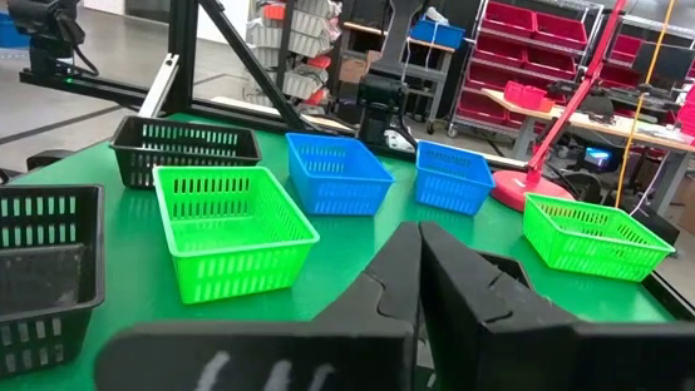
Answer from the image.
If the image were cropped to keep only x < width / 2, would the part of the black basket near x=39, y=255 be cut out? No
To put the black basket near x=39, y=255 at the image centre by sliding the object itself, should it move left or right? Right
